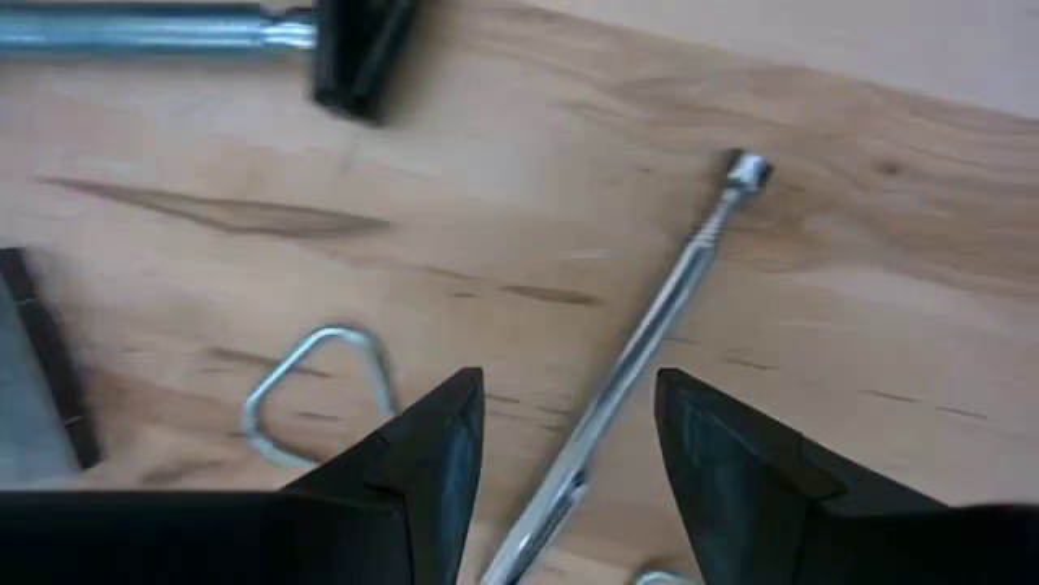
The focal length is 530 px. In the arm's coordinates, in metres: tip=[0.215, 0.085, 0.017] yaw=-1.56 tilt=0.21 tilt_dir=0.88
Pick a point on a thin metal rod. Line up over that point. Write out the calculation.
Thin metal rod: pixel (650, 351)
Going straight down, the gripper lands at: (580, 343)
Offset right in the picture ~ 0.018 m
Offset up in the picture ~ -0.001 m
Picture right, in the arm's axes = (cos(yaw), sin(yaw)) = (cos(-1.56), sin(-1.56)) = (0.011, -1.000)
Picture up, in the arm's axes = (-sin(yaw), cos(yaw)) = (1.000, 0.011)
Move = offset right * picture right + offset up * picture up = 0.018 * (0.011, -1.000) + (-0.001) * (1.000, 0.011) = (-0.001, -0.018) m
Goal = tip + move = (0.215, 0.085) + (-0.001, -0.018) = (0.214, 0.067) m
Distance to move = sqrt((-0.001)**2 + (-0.018)**2) = 0.018 m
Lined up already (within 0.02 m)? 0.018 < 0.02, so yes
